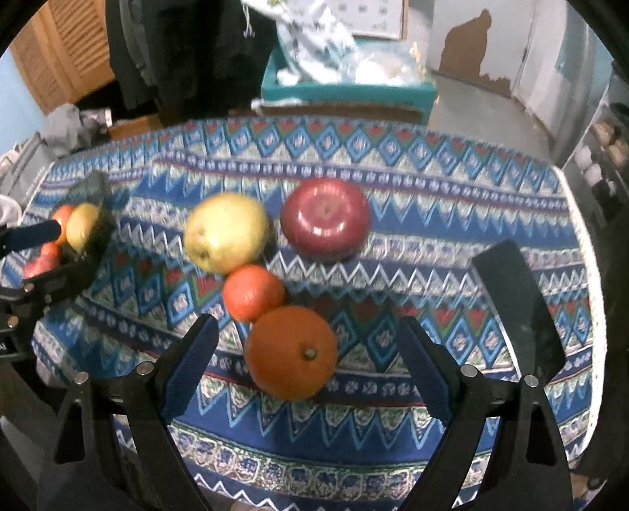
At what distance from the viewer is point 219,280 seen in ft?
0.71

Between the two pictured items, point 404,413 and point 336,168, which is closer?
point 404,413

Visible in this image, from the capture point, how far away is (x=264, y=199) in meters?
0.25

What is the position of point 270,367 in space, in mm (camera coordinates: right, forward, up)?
(-25, 135, -66)

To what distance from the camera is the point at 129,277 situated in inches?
7.91

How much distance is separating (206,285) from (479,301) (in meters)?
0.26

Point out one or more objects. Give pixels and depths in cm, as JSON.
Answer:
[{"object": "large orange", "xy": [291, 352], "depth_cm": 13.7}, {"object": "red apple", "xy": [327, 217], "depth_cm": 17.7}, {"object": "yellow apple", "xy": [226, 237], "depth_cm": 16.5}]

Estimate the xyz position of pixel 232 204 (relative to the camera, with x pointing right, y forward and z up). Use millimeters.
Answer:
(-60, 175, 38)

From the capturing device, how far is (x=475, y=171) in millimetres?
245

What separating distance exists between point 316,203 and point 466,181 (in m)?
0.20

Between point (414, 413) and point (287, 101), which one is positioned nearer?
point (414, 413)

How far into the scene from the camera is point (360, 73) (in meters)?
0.40

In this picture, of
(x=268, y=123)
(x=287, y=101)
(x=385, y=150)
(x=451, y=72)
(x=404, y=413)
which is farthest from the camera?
(x=451, y=72)

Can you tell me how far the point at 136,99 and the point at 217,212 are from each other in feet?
2.22

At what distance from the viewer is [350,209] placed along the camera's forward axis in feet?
0.58

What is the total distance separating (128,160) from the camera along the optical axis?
12.14 inches

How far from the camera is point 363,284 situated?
215mm

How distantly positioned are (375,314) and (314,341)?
0.08 m
